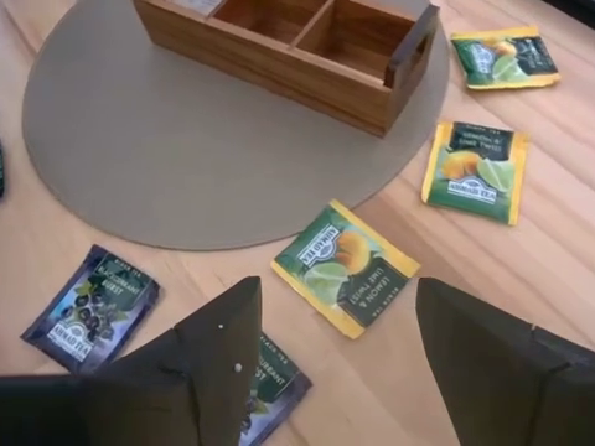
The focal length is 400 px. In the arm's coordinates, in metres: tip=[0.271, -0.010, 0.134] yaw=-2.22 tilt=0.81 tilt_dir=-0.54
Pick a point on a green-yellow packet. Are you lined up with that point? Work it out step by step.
Green-yellow packet: at (345, 268)
Where the gripper would land if it went straight down: (351, 363)
Error right in the picture ≈ -0.002 m
Error up in the picture ≈ 0.059 m
Picture right, in the arm's axes = (cos(yaw), sin(yaw)) = (cos(-2.22), sin(-2.22)) = (-0.605, -0.797)
Picture up, in the arm's axes = (-sin(yaw), cos(yaw)) = (0.797, -0.605)
Move = error right × picture right + error up × picture up = -0.002 × (-0.605, -0.797) + 0.059 × (0.797, -0.605) = (0.048, -0.034) m
Goal = tip + move = (0.271, -0.010) + (0.048, -0.034) = (0.319, -0.044) m
Length of the move = √(0.048² + (-0.034)²) = 0.059 m
Lined up (within 0.02 m)? 0.059 ≥ 0.02, so no
